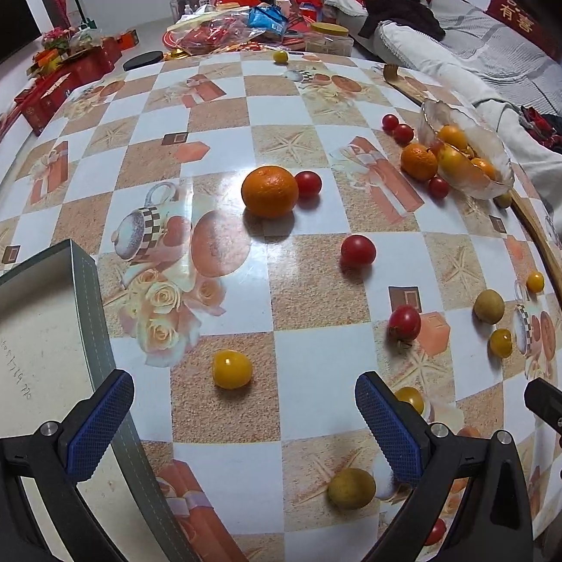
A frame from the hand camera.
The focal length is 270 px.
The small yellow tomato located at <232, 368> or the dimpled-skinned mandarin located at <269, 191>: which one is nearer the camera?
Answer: small yellow tomato
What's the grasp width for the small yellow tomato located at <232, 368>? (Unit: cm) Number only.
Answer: 2.2
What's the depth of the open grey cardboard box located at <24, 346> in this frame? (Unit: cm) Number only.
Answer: 15.5
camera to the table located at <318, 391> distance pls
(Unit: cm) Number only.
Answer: 14.4
